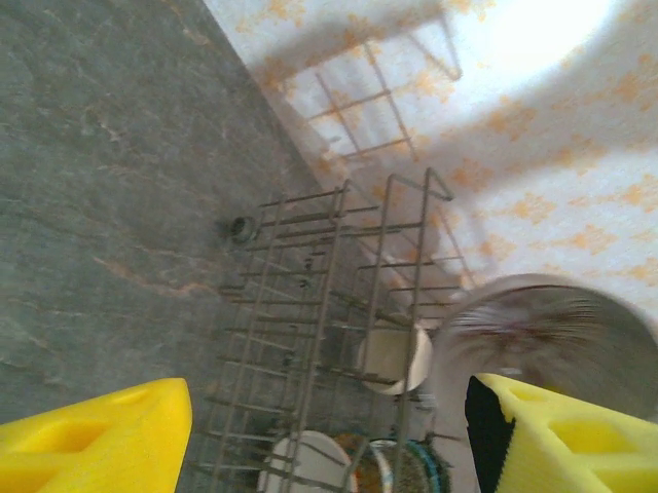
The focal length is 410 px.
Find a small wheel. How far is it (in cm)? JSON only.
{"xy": [243, 228], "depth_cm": 45.1}
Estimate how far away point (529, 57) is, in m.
0.407
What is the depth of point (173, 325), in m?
0.409
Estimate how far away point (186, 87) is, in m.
0.447
